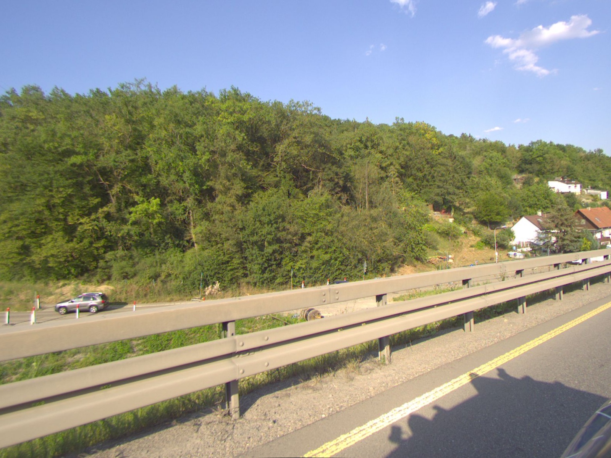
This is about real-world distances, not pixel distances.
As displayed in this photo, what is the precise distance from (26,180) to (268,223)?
26996 millimetres

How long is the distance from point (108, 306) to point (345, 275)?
27.8 metres

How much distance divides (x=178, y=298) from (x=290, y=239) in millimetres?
14568

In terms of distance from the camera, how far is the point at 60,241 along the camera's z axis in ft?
135

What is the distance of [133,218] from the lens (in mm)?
44294

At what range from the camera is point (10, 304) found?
40052 millimetres

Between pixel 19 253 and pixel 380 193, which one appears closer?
pixel 19 253

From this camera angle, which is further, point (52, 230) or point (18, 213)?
point (52, 230)

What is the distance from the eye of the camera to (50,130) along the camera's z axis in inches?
1642

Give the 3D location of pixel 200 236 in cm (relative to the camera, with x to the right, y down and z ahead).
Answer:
(-1302, 95, 4717)

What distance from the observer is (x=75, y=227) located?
45.1 m

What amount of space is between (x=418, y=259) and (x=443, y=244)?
44.0 feet

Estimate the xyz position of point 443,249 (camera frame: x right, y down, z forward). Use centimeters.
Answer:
(2638, 367, 7236)

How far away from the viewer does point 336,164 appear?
62.7m

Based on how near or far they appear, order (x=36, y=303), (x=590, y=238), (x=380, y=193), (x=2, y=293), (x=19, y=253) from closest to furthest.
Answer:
(x=36, y=303)
(x=2, y=293)
(x=19, y=253)
(x=380, y=193)
(x=590, y=238)

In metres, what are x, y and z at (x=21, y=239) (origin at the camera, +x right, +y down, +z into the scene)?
(-33.12, 1.14, 44.06)

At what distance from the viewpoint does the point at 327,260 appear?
159 feet

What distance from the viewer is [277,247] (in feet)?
148

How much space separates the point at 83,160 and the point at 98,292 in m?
13.9

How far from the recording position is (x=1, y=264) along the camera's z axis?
46.6 metres

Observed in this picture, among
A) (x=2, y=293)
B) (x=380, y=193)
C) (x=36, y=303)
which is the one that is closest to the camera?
(x=36, y=303)

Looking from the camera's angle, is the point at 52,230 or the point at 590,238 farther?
the point at 590,238

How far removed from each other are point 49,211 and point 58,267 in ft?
23.1
